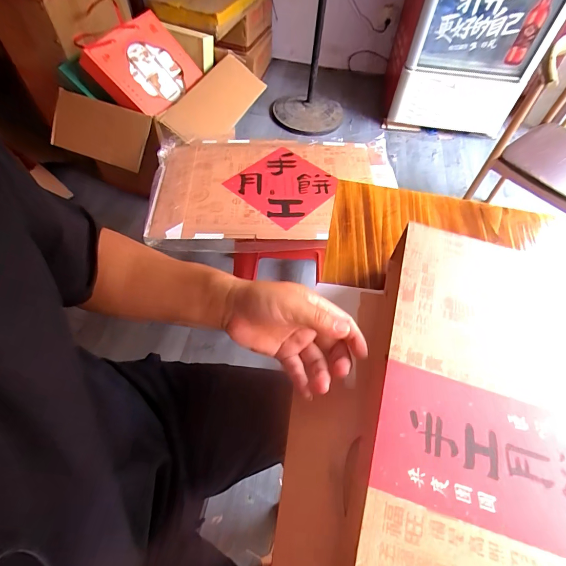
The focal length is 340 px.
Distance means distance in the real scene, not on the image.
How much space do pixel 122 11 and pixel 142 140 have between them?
1.481ft

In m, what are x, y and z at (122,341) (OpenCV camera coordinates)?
(-0.493, 0.179, 1.056)

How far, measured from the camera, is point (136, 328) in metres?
1.07

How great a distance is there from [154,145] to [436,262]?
3.387 ft

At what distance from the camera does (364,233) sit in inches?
20.56

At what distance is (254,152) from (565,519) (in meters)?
0.92

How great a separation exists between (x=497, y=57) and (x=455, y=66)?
375 mm

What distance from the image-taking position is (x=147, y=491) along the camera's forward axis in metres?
0.37

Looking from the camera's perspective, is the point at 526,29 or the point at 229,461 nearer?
the point at 229,461

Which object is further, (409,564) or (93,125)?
(93,125)

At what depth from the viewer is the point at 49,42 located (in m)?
1.12

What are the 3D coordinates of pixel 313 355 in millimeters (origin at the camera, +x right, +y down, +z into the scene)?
(31, 73, 349)

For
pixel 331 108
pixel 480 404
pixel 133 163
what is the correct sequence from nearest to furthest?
pixel 480 404 < pixel 133 163 < pixel 331 108

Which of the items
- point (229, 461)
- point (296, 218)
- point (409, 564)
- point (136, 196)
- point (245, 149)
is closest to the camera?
point (409, 564)

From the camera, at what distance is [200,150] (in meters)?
0.94

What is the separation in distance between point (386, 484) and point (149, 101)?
4.148 feet

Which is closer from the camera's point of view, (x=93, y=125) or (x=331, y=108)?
(x=93, y=125)

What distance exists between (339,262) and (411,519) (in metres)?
0.31

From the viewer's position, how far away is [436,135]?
198.3cm

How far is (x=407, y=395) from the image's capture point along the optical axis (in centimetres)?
29.2

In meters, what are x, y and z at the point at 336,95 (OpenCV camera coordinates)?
(0.353, -1.237, 2.262)

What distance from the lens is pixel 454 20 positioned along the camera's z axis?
6.645 ft

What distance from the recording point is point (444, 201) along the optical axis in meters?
0.57
